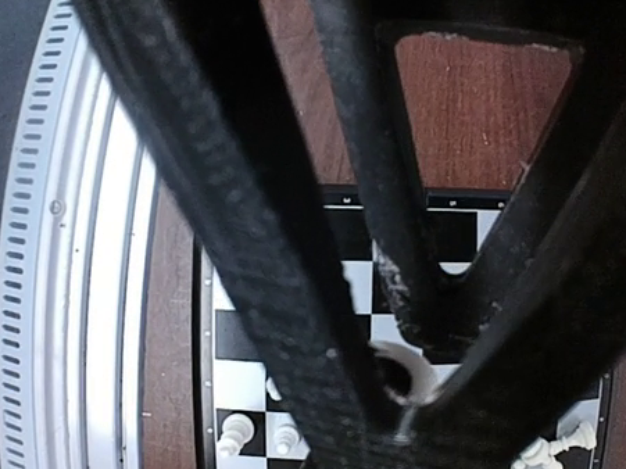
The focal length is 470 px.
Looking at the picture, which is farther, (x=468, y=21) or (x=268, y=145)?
(x=468, y=21)

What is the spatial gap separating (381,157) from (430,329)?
35mm

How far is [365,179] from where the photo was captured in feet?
0.28

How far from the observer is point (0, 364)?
0.30m

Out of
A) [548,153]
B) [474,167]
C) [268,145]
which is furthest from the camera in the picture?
[474,167]

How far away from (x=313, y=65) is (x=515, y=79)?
0.467 feet

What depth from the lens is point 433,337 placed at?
3.51 inches

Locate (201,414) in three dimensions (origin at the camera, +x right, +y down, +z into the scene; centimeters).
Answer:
(-7.1, 11.3, 27.9)

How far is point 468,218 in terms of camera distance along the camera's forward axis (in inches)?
10.94

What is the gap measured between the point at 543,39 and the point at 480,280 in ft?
0.15

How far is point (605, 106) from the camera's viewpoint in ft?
0.21

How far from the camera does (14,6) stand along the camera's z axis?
31.6cm

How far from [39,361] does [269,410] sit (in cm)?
17.6

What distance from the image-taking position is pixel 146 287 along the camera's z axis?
0.30 meters

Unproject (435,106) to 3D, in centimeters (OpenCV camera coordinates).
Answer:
(8.1, -8.6, 29.9)

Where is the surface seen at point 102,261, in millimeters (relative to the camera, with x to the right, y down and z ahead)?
(-145, 19, 303)

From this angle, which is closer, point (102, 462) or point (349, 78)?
point (349, 78)

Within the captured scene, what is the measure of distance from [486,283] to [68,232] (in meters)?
0.30

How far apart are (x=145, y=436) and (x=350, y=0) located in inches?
12.22

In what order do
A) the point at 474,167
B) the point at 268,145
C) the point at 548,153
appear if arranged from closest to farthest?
1. the point at 268,145
2. the point at 548,153
3. the point at 474,167

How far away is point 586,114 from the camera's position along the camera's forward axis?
0.215 feet

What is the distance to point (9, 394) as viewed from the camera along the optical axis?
299 millimetres

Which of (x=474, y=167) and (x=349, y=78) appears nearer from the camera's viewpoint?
(x=349, y=78)
